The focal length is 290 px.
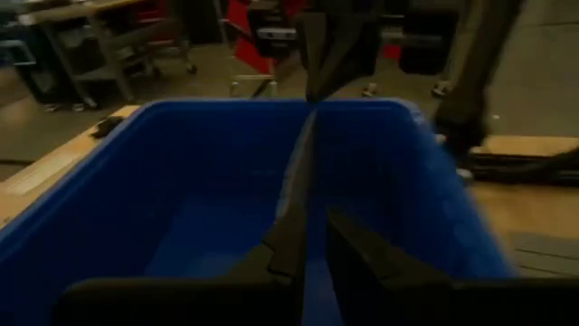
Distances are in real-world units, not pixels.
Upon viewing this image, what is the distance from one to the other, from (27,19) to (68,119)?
91.7cm

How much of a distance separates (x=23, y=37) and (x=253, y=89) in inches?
87.43

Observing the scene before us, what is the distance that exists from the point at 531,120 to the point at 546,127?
104mm

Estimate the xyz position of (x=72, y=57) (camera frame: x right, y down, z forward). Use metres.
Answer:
(-2.206, -1.091, 2.919)

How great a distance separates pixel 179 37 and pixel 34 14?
4.617ft

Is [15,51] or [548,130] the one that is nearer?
[548,130]

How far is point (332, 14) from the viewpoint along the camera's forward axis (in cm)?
25.6

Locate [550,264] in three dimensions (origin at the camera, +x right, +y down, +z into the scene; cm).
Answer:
(36.9, 14.1, 41.2)

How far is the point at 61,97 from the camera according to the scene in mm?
3117

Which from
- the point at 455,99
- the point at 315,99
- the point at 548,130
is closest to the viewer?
the point at 315,99

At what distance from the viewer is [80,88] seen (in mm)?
2986

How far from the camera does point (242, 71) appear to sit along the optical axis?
3184 mm

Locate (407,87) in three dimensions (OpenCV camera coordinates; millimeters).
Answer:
(1091, -735, 2739)

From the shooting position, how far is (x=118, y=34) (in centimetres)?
294.8

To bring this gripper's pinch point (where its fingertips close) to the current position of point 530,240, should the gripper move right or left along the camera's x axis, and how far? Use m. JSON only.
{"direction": "right", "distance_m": 0.361}

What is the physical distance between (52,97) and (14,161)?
3.756 feet

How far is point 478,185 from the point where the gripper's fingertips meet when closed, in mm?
576

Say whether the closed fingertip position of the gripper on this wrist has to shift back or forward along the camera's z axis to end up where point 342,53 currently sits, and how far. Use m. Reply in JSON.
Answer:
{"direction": "forward", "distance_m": 0.127}

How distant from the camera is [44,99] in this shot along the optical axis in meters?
3.184

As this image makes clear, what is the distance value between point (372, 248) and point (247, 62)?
9.958ft

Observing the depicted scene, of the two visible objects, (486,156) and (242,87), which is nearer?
(486,156)

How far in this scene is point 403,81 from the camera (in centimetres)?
287.8

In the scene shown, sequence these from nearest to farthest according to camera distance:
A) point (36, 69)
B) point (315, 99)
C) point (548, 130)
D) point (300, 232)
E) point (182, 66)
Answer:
point (300, 232), point (315, 99), point (548, 130), point (36, 69), point (182, 66)

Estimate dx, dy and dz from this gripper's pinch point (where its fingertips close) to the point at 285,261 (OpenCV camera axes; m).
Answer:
(-0.011, 0.002, -0.045)

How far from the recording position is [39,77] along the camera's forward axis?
3.039m

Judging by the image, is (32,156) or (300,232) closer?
(300,232)

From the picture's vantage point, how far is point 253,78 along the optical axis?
2993 millimetres
